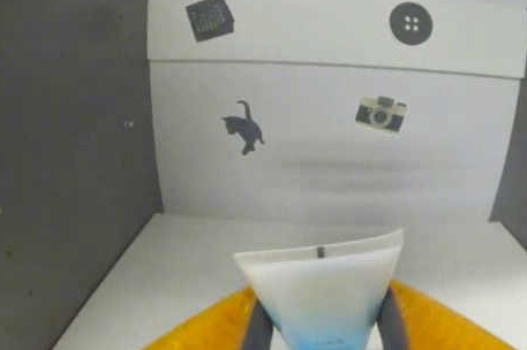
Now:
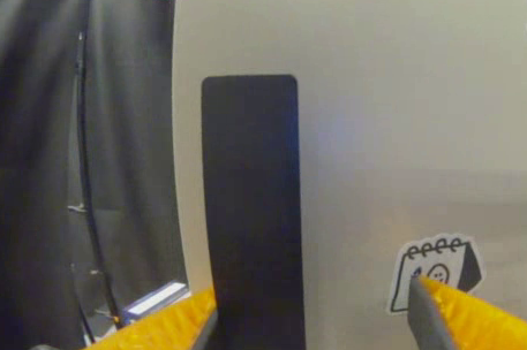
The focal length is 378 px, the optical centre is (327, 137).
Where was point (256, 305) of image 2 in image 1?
moved
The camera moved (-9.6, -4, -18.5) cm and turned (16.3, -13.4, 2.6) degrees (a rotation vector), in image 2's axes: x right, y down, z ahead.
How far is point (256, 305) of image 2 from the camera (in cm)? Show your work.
Match in image 1: it moved, so can't triangulate
Depth: about 11.4 cm
